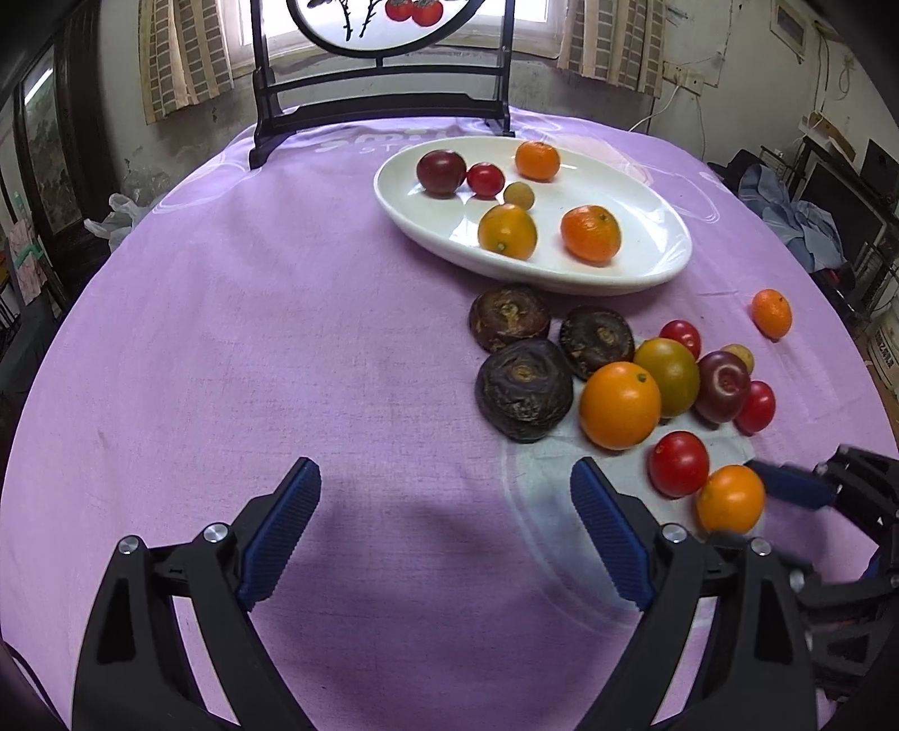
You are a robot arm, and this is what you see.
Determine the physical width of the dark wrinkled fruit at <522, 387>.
It's about 43 millimeters across.

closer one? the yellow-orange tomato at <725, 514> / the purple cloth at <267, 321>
The yellow-orange tomato is closest.

